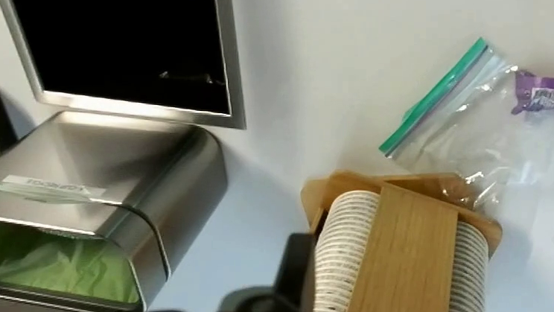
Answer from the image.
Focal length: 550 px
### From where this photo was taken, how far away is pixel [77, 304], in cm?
62.0cm

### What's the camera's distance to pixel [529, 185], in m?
0.586m

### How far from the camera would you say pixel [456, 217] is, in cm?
60.4cm

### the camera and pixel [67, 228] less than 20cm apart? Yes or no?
No

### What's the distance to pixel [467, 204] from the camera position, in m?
0.617m

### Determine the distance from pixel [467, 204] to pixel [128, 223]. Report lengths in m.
0.373m

